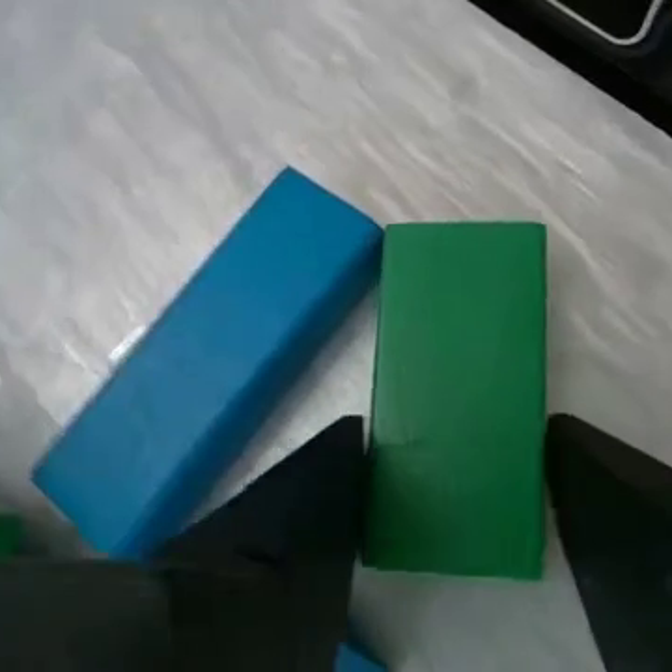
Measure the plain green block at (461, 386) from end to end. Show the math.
Physical size: about 5.5 cm
Edge pixels: (451, 574), (471, 223)
Apparent size = sqrt((471 - 451)^2 + (574 - 223)^2) = 352 px
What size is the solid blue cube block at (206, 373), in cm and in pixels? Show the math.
Physical size: about 7.2 cm
Edge pixels: (81, 531), (344, 202)
Apparent size = sqrt((344 - 81)^2 + (531 - 202)^2) = 421 px
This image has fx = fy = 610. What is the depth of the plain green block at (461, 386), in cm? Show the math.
Distance from the camera = focal length * physical size / apparent size = 610 * 5.5 / 352 = 9.5 cm
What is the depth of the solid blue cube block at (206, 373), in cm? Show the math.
Distance from the camera = focal length * physical size / apparent size = 610 * 7.2 / 421 = 10.4 cm
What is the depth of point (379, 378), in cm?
9.7
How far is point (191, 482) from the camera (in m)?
0.104
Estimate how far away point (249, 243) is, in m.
0.108
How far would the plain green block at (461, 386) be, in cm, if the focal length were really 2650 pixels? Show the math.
Distance from the camera = focal length * physical size / apparent size = 2650 * 5.5 / 352 = 41.4 cm
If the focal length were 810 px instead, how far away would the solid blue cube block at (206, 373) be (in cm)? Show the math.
Distance from the camera = focal length * physical size / apparent size = 810 * 7.2 / 421 = 13.9 cm
